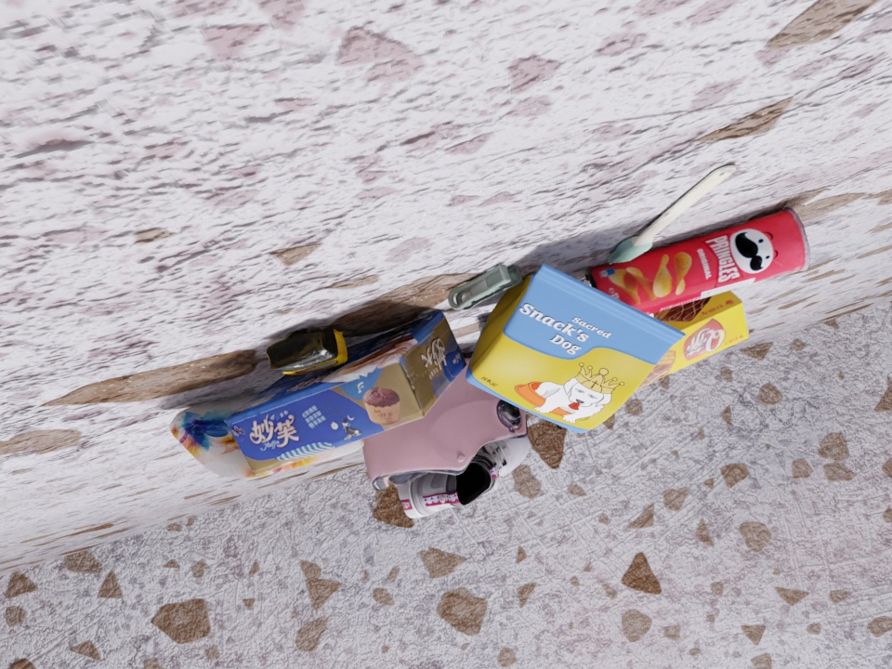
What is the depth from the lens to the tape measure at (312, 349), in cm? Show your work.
Edge pixels: (268, 360), (345, 342)
True span across the view ≈ 7.6 cm
Span in the image = sqrt((345 - 268)^2 + (360 - 342)^2) = 79 px
Focal length ≈ 850 px
Depth = focal length * true span / span in the image = 850 * 7.6 / 79 = 81.8 cm
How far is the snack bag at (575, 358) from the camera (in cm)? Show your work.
Edge pixels: (489, 314), (638, 388)
True span across the view ≈ 17.1 cm
Span in the image = sqrt((638 - 489)^2 + (388 - 314)^2) = 166 px
Depth = focal length * true span / span in the image = 850 * 17.1 / 166 = 87.6 cm
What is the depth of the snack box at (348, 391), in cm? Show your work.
Edge pixels: (236, 443), (460, 350)
True span across the view ≈ 25.2 cm
Span in the image = sqrt((460 - 236)^2 + (443 - 350)^2) = 243 px
Depth = focal length * true span / span in the image = 850 * 25.2 / 243 = 88.1 cm
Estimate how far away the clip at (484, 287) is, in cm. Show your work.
Edge pixels: (448, 304), (518, 269)
True span across the view ≈ 7.5 cm
Span in the image = sqrt((518 - 448)^2 + (304 - 269)^2) = 78 px
Depth = focal length * true span / span in the image = 850 * 7.5 / 78 = 81.7 cm
